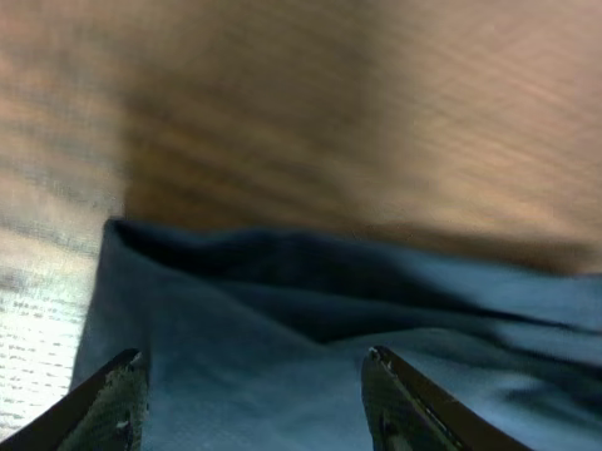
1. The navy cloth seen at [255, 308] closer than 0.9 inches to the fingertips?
No
